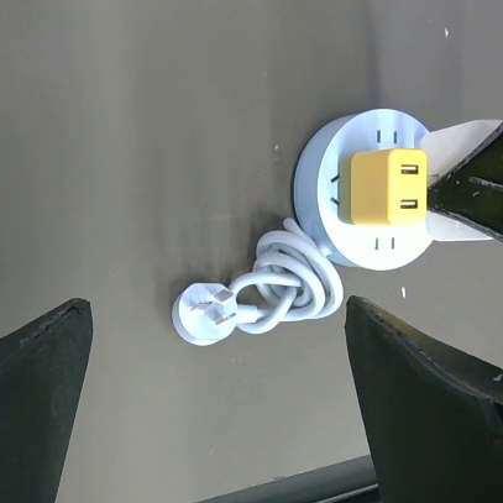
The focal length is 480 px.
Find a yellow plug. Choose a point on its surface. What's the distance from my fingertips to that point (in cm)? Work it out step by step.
Where the fingertips would meet: at (217, 310), depth ≈ 14.9 cm
Yellow plug: at (387, 178), depth ≈ 24.8 cm
Ahead = object depth - fingertip depth = 24.8 - 14.9 = 9.9 cm
Right of the fingertips ≈ 8.8 cm
Down from the fingertips ≈ -5.5 cm
Total distance = √(ahead² + right² + down²) = √(9.9² + 8.8² + (-5.5)²) = 14.3 cm
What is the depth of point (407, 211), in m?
0.251
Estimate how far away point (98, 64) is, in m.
0.268
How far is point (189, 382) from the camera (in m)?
0.304
